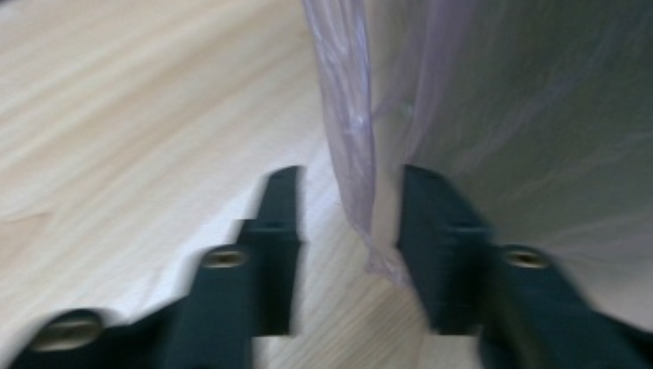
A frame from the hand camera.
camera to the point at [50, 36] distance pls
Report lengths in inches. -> The depth is 9.8 in.
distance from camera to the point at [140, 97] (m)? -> About 0.219 m from the camera.
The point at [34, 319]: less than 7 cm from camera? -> No
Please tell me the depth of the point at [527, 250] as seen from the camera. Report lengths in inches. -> Looks like 3.0 in.
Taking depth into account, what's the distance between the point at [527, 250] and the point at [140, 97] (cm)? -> Around 21.3 cm.
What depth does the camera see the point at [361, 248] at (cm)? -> It's about 16.8 cm away.
